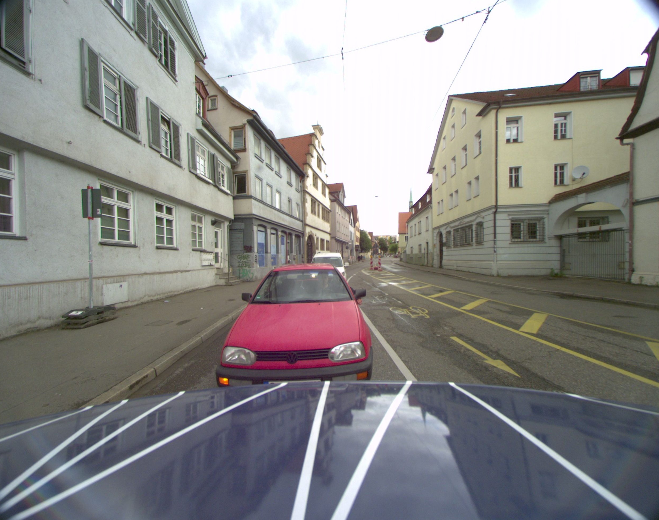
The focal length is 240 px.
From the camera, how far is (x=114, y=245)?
662cm

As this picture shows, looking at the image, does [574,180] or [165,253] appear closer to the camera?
[165,253]

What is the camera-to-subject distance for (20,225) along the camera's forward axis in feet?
14.8

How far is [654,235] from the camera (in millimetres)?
9919

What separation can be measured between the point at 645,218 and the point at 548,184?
18.6 ft

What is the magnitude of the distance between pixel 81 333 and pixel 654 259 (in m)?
18.9

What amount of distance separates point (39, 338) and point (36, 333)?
12 cm

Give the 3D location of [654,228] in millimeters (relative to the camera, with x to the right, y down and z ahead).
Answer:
(13147, -1258, 9932)

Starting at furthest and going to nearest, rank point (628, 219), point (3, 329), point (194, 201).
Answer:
point (628, 219) → point (194, 201) → point (3, 329)

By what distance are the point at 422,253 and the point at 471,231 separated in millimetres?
13422

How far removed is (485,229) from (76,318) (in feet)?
65.5

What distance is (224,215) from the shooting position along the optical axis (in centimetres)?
1256

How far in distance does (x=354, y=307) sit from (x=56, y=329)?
20.5 ft

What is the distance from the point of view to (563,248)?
49.1ft

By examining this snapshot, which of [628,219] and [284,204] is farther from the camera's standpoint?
[284,204]

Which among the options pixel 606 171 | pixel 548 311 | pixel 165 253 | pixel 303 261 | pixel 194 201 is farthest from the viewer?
pixel 303 261

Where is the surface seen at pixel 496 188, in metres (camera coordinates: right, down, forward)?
(10.54, -4.54, 15.43)

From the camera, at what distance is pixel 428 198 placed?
31.1 metres

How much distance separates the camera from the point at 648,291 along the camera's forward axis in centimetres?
954

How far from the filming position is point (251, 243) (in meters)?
14.1

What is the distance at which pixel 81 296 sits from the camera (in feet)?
18.0

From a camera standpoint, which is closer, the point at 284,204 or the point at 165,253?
the point at 165,253

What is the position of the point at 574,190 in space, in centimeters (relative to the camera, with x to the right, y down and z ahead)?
(1485, -424, 1484)
